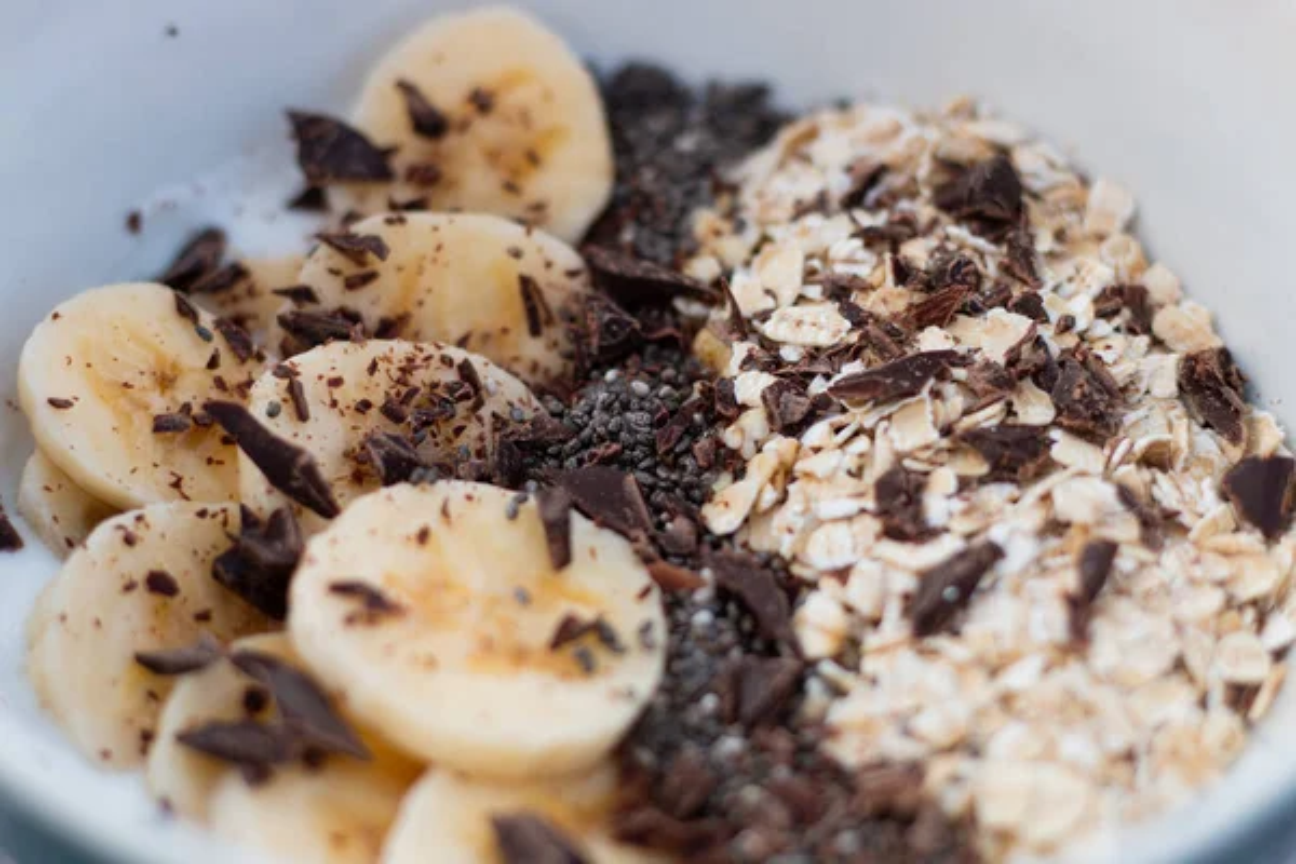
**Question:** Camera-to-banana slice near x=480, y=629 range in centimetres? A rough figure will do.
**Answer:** The range from the camera to the banana slice near x=480, y=629 is 17 cm.

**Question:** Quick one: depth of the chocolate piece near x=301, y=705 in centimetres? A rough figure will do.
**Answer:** Looking through the camera, the chocolate piece near x=301, y=705 is about 16 cm away.

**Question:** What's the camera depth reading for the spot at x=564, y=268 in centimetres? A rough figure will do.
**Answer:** The spot at x=564, y=268 has a depth from the camera of 22 cm.

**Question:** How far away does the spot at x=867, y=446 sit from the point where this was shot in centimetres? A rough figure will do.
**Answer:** The spot at x=867, y=446 appears at a camera distance of 19 cm.

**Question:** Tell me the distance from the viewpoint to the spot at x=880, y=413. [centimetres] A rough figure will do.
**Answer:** The distance from the camera to the spot at x=880, y=413 is 19 cm.

